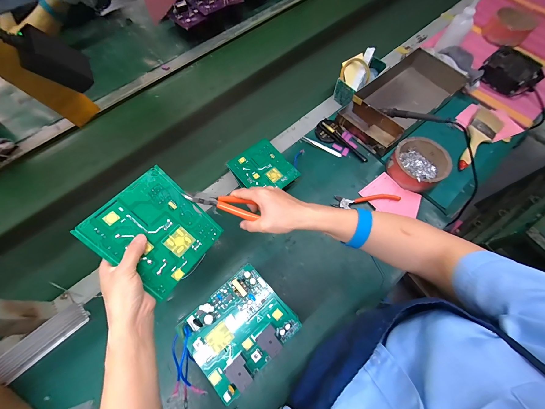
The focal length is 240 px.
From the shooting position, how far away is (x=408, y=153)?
59.7 centimetres

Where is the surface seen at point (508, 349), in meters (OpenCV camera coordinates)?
(0.183, 0.113, 0.188)

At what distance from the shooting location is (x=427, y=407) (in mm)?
169

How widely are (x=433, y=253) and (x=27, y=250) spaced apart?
28.20 inches

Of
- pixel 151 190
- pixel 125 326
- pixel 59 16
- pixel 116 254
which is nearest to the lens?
pixel 125 326

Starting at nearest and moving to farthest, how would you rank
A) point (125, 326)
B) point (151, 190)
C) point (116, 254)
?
1. point (125, 326)
2. point (116, 254)
3. point (151, 190)

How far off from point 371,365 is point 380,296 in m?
0.264

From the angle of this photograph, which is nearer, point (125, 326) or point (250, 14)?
point (125, 326)

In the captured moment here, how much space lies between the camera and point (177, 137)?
68.7cm

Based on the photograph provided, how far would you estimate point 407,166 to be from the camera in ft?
1.916

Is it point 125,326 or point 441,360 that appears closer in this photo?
point 441,360

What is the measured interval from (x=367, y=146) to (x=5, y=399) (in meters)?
0.843

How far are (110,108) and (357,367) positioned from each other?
2.711ft

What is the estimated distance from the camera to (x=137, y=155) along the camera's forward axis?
636 mm

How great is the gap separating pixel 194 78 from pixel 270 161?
403 millimetres

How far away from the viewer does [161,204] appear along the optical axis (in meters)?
0.325

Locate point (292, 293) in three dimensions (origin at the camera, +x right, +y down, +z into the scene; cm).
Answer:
(4.1, 18.0, 48.5)

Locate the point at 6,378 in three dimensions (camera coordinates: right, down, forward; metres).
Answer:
(-0.446, 0.291, 0.404)

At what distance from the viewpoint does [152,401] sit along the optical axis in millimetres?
264

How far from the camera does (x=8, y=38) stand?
0.201 metres

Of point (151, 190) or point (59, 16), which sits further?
point (59, 16)

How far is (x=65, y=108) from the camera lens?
0.275m
